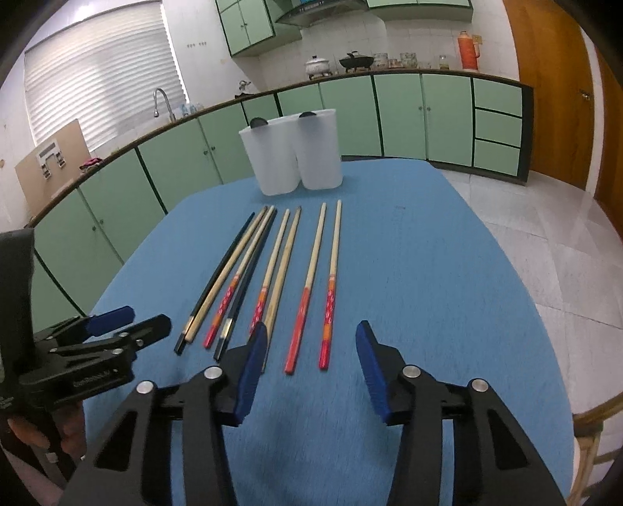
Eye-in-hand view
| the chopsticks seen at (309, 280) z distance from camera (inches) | 8.9 |
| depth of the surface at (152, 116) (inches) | 54.5 |
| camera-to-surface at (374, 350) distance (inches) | 3.6 |
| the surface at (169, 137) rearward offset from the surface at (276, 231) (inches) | 34.7 |
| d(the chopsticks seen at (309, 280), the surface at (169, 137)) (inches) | 62.3 |
